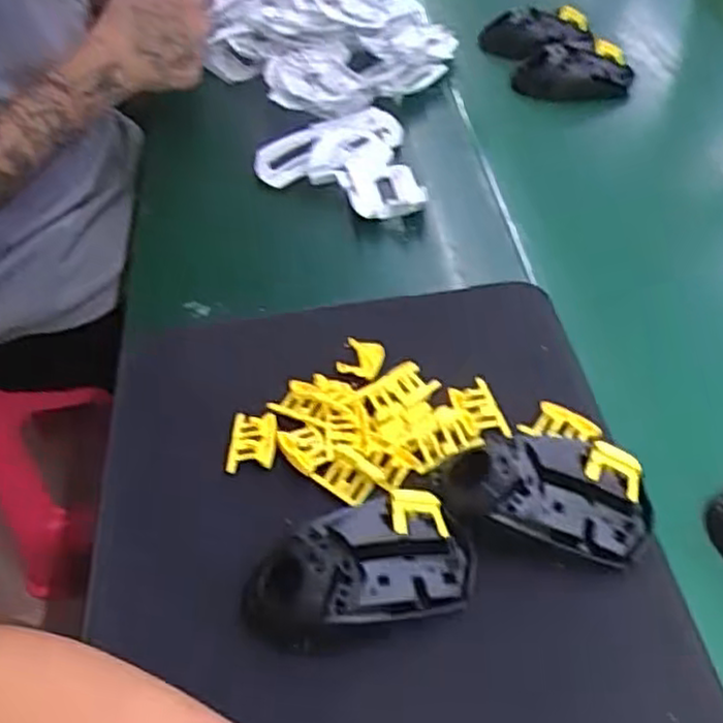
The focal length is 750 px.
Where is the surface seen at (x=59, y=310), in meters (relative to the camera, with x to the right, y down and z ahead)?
(-0.300, -0.051, 0.748)

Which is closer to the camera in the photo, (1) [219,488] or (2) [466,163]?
(1) [219,488]

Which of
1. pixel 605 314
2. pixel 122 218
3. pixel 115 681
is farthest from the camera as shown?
pixel 605 314

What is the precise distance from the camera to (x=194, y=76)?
67.8 cm

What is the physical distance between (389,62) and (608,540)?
52.6 cm

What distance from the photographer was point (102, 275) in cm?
75.1

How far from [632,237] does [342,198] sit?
0.849m

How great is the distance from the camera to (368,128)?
0.687 m

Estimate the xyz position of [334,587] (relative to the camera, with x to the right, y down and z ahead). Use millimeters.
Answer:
(-13, 111, 371)

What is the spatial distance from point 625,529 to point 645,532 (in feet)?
0.042

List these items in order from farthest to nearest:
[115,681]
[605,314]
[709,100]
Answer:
[605,314] → [709,100] → [115,681]

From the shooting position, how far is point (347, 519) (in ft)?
1.303

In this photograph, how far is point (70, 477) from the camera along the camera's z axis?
3.521ft

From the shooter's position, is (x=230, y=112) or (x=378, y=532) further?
(x=230, y=112)

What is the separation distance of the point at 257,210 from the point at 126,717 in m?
0.458

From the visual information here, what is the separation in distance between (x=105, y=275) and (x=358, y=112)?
0.296m

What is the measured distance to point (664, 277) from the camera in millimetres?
1394

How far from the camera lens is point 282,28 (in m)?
0.761

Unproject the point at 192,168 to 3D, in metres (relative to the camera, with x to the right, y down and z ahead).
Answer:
(-0.177, -0.202, 0.791)

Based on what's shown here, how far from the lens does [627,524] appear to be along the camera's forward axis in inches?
15.60

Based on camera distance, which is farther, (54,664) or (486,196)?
(486,196)

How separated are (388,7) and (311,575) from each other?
643 mm

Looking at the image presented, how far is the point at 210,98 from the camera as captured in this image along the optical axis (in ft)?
2.619
